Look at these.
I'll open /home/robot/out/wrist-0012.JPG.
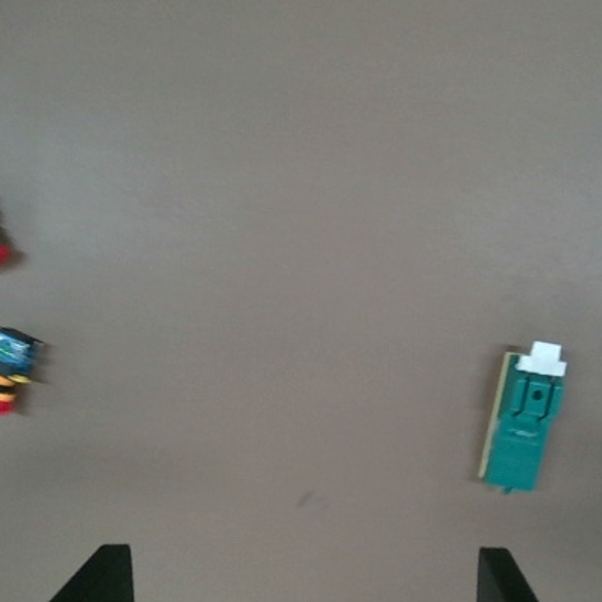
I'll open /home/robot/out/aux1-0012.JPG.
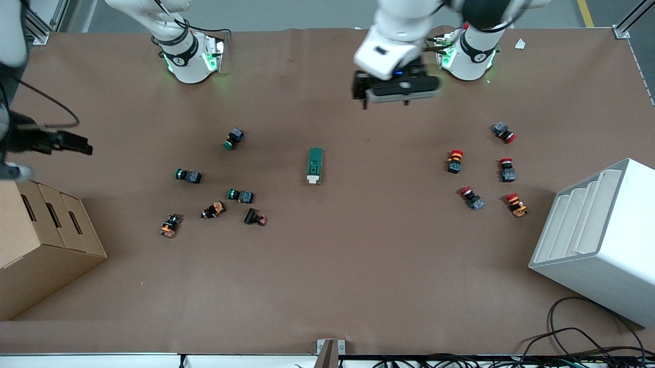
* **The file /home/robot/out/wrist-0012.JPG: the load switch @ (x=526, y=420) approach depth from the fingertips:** 34.7 centimeters
